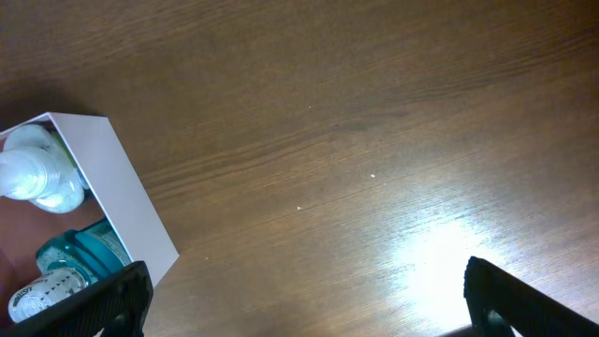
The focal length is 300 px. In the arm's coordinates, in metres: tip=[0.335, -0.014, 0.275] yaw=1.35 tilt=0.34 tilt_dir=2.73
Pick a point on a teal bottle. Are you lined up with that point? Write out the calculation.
Teal bottle: pixel (88, 251)
Where the gripper would land: (282, 173)
Error right in the picture ≈ -0.174 m
Error up in the picture ≈ -0.057 m
Picture right, in the arm's axes = (cos(yaw), sin(yaw)) = (cos(1.35), sin(1.35)) = (0.219, 0.976)
Picture up, in the arm's axes = (-sin(yaw), cos(yaw)) = (-0.976, 0.219)
Move = error right × picture right + error up × picture up = -0.174 × (0.219, 0.976) + (-0.057) × (-0.976, 0.219) = (0.018, -0.182) m
Goal = tip + move = (0.335, -0.014) + (0.018, -0.182) = (0.353, -0.196) m
Distance to move = √(0.018² + (-0.182)²) = 0.183 m
Lined up (within 0.02 m)? 0.183 ≥ 0.02, so no
